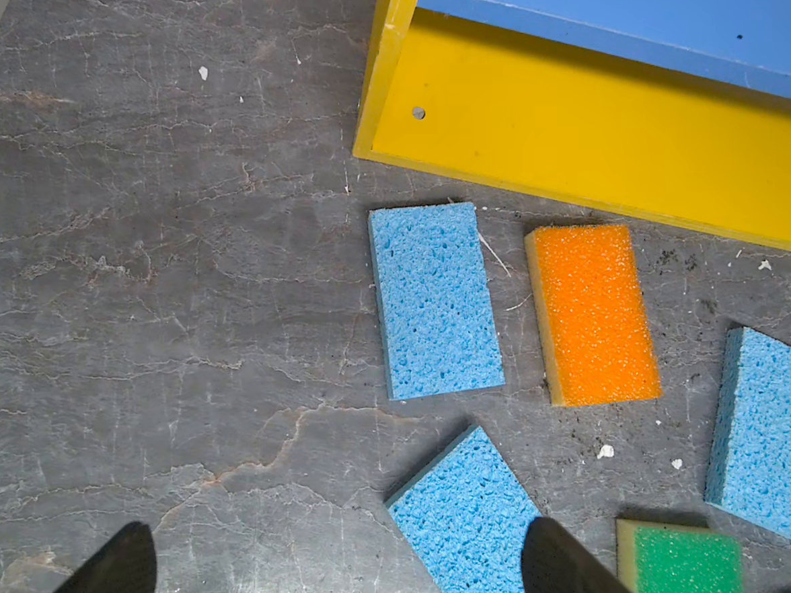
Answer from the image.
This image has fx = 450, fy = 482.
Turning the image 90 degrees clockwise, in which half would the scourer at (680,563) land, top or bottom?
Bottom
During a right-to-left gripper sweep in the camera's view, is the orange sponge at (599,356) reached after or before the gripper's present spot?
Before
Rotate this picture by 180°. Which side is the light blue sponge at (779,392) on relative to the orange sponge at (599,356), left or right?
Left
Nudging the scourer sideways with fingers on its left side in the camera's view: toward the gripper or away from the gripper?
Away from the gripper
To bring the light blue sponge at (779,392) to the middle of the view, should the image content be dragged right or left?
Left
